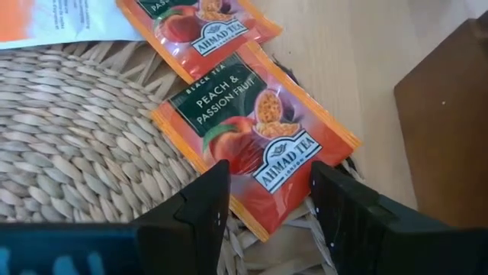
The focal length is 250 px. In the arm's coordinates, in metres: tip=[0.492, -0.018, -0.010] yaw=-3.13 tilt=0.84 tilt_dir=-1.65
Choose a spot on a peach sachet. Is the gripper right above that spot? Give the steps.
Peach sachet: at (255, 137)
Where the gripper would land: (267, 179)
Offset right in the picture: about -0.006 m
Offset up in the picture: about 0.018 m
Picture right, in the arm's axes = (cos(yaw), sin(yaw)) = (cos(-3.13), sin(-3.13)) = (-1.000, -0.012)
Picture up, in the arm's axes = (-sin(yaw), cos(yaw)) = (0.012, -1.000)
Move = offset right * picture right + offset up * picture up = -0.006 * (-1.000, -0.012) + 0.018 * (0.012, -1.000) = (0.006, -0.018) m
Goal = tip + move = (0.492, -0.018) + (0.006, -0.018) = (0.498, -0.036) m
Distance to move = sqrt(0.006^2 + (-0.018)^2) = 0.019 m
Lined up (within 0.02 m)? 0.019 < 0.02, so yes
